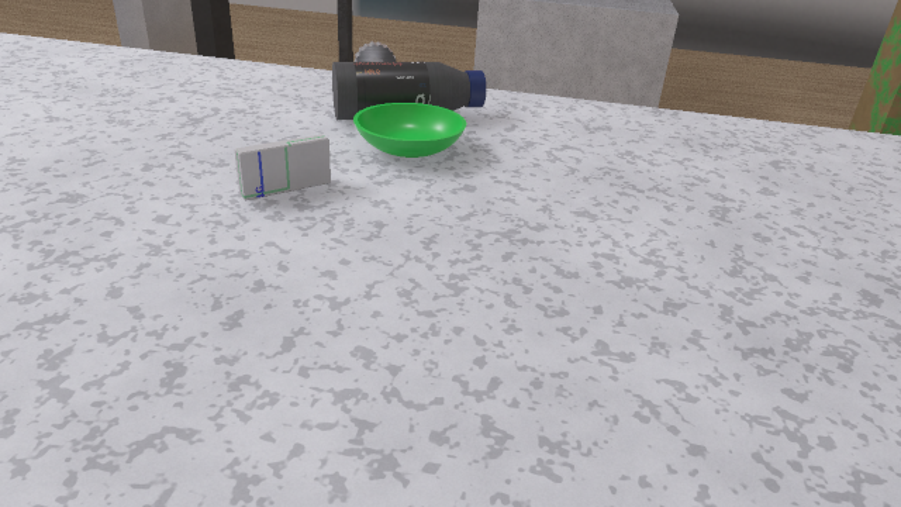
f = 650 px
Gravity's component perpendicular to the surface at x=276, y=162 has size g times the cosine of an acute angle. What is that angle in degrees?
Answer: About 90 deg
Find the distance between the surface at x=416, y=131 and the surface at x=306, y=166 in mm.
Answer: About 119 mm
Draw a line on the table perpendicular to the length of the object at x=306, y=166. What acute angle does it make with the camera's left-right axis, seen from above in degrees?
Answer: About 54 deg
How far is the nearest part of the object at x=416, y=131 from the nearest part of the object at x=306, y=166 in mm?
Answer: About 39 mm
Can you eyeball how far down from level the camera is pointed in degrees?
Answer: About 31 deg
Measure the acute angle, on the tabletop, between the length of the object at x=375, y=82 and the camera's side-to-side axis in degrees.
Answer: About 14 deg
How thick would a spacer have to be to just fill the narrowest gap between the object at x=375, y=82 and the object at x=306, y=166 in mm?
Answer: About 94 mm
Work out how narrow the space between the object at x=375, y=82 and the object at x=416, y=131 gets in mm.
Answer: About 6 mm
